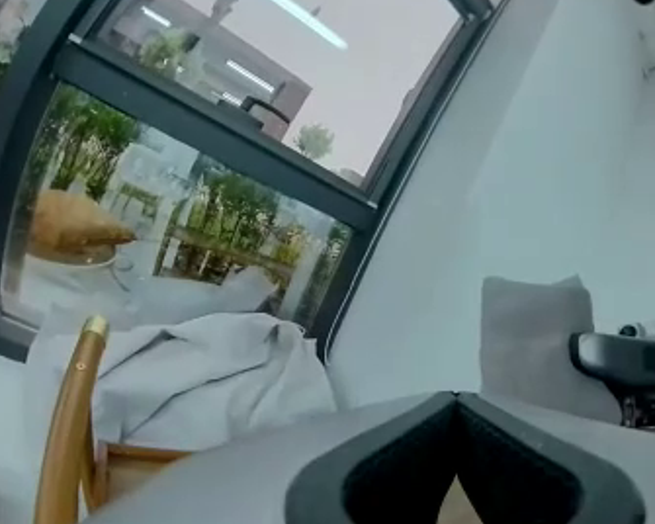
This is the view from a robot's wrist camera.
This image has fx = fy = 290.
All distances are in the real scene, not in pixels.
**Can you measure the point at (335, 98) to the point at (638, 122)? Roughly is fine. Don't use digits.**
One hundred seventy-three centimetres

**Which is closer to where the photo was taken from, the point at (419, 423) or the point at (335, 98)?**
The point at (419, 423)

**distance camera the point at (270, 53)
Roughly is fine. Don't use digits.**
Sixty-six centimetres

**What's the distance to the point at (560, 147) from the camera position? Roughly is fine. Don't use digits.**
Sixty-nine centimetres

